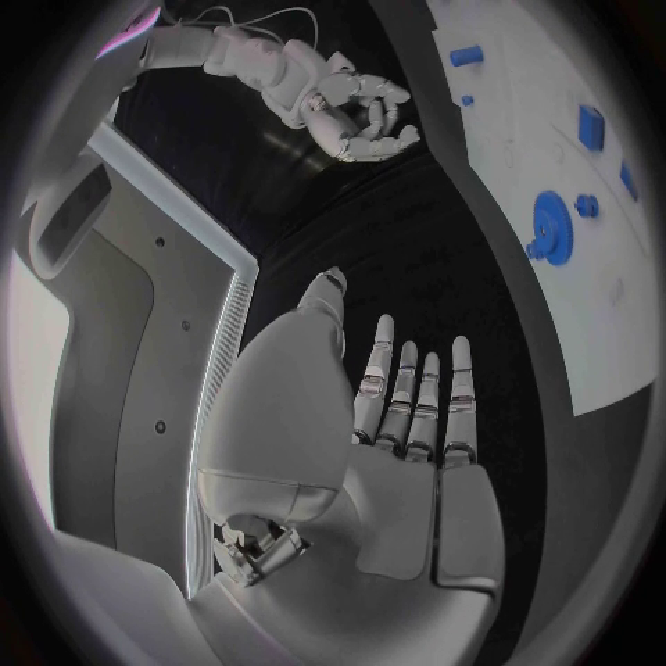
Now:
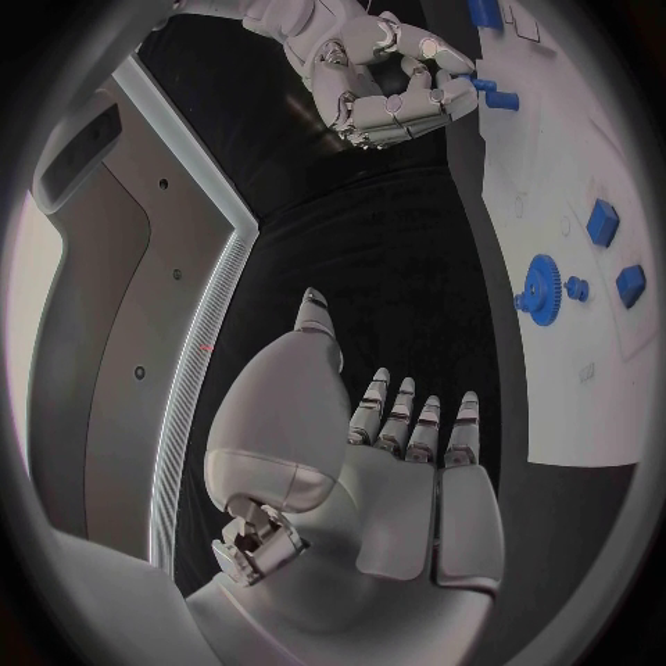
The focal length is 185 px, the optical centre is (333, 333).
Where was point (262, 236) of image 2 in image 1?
[263, 272]
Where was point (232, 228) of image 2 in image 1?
[232, 270]
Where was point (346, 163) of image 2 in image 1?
[330, 181]
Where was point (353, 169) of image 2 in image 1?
[339, 184]
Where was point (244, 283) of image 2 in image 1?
[252, 321]
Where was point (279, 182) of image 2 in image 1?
[271, 215]
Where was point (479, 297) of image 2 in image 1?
[486, 270]
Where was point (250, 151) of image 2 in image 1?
[238, 193]
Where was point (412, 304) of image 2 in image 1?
[422, 297]
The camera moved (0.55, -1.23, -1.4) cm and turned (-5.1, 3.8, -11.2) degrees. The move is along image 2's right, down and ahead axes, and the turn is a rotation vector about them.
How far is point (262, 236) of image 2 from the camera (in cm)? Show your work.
Match in image 1: (263, 272)
Lens distortion: too large to triangulate
Depth by eye ≈ 151.0 cm
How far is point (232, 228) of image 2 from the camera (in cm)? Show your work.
Match in image 1: (232, 270)
Lens distortion: too large to triangulate
Depth by eye ≈ 137.9 cm
